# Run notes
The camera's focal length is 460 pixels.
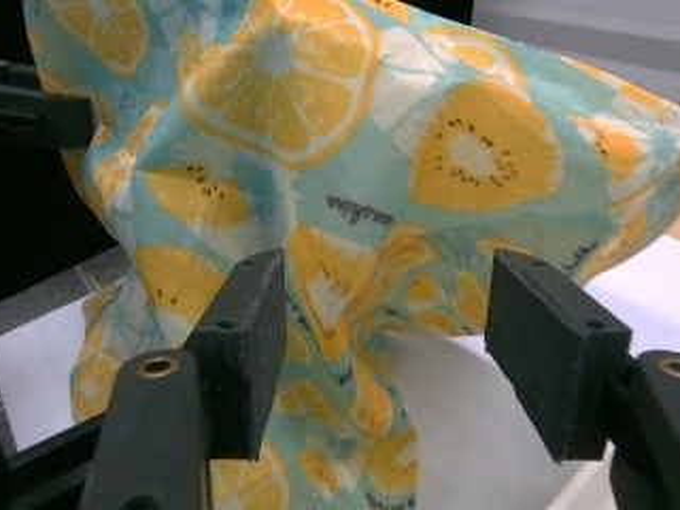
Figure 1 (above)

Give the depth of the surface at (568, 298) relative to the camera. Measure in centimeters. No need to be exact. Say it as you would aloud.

Eight centimetres.

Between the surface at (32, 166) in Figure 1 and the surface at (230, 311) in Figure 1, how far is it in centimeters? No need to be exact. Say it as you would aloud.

One hundred thirty centimetres.

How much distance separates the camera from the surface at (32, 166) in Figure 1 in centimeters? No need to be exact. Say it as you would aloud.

One hundred thirteen centimetres.

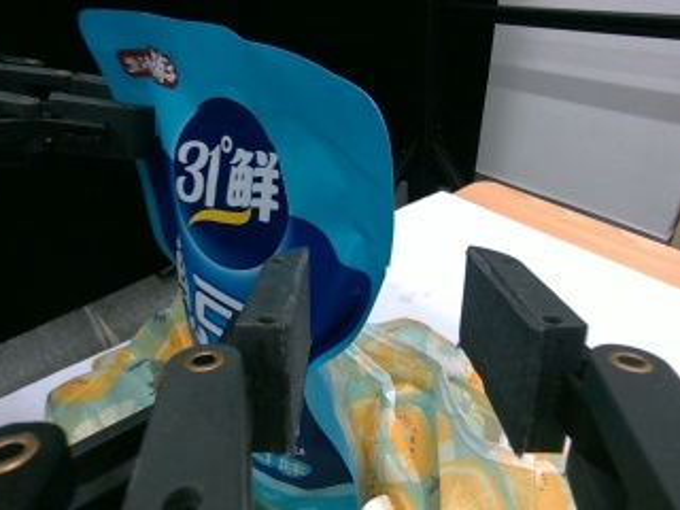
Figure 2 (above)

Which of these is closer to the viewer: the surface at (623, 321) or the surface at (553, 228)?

The surface at (623, 321).

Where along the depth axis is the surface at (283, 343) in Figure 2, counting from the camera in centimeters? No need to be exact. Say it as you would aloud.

Seven centimetres.

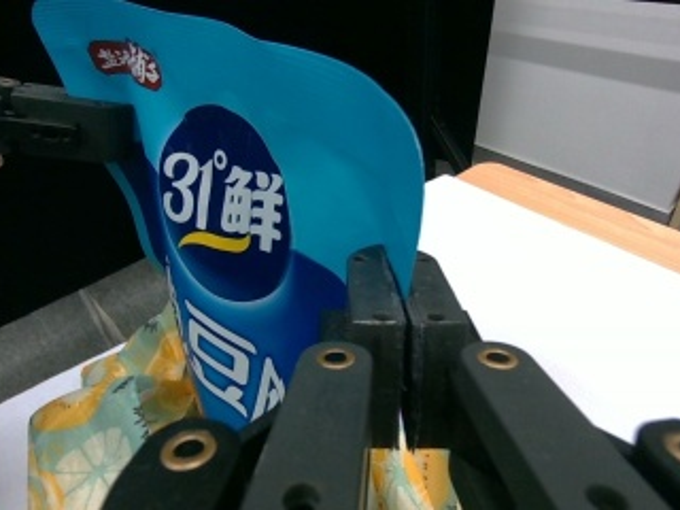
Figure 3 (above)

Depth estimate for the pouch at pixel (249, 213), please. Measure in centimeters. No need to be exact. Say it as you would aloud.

Sixteen centimetres.

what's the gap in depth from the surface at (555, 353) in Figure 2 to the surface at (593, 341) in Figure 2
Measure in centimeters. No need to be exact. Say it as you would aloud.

Twenty-eight centimetres.

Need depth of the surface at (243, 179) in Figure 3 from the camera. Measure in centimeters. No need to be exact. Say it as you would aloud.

Fifteen centimetres.

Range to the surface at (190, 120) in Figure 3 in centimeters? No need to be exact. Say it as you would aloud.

Sixteen centimetres.

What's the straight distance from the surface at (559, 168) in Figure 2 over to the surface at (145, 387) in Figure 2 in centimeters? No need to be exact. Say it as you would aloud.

One hundred fifty-five centimetres.

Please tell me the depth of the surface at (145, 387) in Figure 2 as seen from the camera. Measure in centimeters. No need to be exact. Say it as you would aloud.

Twenty-five centimetres.

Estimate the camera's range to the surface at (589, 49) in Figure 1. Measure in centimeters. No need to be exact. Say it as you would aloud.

One hundred thirty centimetres.

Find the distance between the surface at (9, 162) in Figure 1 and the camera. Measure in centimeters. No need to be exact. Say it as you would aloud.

One hundred nine centimetres.

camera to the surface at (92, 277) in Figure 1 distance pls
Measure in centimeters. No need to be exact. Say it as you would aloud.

One hundred thirty-five centimetres.

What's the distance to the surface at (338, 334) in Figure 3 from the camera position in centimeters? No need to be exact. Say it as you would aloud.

Nine centimetres.

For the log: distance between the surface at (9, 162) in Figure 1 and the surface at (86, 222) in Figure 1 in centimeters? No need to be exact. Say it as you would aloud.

Twenty-four centimetres.

